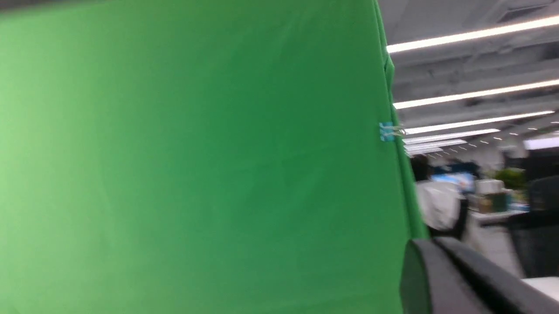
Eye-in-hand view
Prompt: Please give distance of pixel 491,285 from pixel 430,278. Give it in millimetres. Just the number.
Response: 13

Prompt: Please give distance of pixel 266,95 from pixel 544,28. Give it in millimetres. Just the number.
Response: 4867

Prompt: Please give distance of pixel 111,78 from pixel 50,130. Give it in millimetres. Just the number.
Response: 82

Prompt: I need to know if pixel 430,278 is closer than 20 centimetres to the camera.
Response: Yes

